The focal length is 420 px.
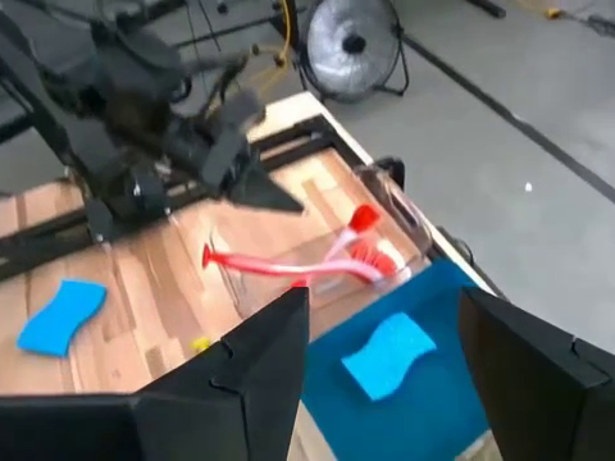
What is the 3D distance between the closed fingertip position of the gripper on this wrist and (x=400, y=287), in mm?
415

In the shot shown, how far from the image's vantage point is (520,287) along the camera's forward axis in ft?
4.695

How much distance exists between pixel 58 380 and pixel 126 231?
0.233 meters

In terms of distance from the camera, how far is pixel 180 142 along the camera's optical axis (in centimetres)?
41.0

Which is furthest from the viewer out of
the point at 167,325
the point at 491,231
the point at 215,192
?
the point at 491,231

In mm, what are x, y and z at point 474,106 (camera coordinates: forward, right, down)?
(2099, 880, -651)

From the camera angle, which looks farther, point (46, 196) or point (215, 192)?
point (46, 196)

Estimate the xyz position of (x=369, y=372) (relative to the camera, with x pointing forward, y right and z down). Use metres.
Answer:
(0.475, 0.073, 0.164)

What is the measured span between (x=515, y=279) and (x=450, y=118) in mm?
971

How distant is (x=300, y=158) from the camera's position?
0.760 metres

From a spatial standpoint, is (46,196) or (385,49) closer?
(46,196)

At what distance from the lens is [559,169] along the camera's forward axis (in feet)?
5.792

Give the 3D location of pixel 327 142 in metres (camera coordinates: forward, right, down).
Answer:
(0.765, 0.039, -0.161)

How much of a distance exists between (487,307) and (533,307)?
1519 millimetres

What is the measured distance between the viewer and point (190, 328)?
581mm

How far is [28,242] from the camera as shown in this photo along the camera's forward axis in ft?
2.155

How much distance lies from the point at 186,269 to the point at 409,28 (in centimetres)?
257.5

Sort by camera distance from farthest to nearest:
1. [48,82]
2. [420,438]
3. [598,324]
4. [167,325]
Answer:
[598,324], [167,325], [420,438], [48,82]

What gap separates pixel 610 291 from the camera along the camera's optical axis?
4.520ft

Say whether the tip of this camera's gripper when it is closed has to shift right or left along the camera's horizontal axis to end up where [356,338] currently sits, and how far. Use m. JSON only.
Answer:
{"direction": "right", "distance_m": 0.041}

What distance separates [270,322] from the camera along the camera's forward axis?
83 mm

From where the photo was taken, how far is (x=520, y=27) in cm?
253.9

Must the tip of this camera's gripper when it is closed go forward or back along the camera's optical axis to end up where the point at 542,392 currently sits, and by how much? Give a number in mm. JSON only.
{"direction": "back", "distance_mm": 43}

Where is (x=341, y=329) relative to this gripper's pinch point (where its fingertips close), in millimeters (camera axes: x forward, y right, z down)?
(385, 20, 99)

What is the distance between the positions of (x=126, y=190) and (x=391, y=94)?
1872 millimetres

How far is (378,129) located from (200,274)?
1628 millimetres
